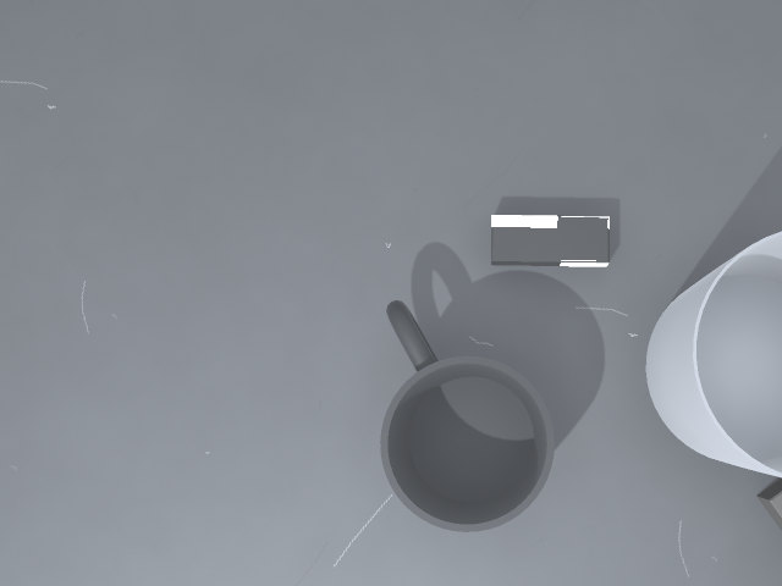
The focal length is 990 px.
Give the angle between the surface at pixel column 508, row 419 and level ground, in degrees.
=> Approximately 0°
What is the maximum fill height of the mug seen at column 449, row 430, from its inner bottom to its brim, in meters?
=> Approximately 0.060 m
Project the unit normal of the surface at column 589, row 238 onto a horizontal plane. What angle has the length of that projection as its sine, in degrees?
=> Approximately 0°
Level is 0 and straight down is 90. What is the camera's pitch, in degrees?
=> Approximately 81°
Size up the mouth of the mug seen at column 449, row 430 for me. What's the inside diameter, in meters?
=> Approximately 0.070 m
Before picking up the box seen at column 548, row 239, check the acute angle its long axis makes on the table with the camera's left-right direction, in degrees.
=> Approximately 2°
